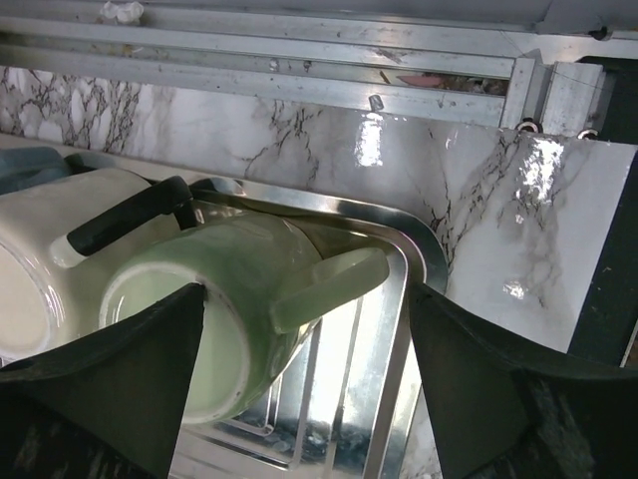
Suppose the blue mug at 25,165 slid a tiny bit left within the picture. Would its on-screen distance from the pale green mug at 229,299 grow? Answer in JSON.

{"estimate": "yes"}

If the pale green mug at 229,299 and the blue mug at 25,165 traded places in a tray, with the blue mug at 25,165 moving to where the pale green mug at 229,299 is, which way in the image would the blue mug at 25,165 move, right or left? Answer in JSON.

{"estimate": "right"}

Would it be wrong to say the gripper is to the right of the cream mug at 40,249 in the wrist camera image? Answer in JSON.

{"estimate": "no"}

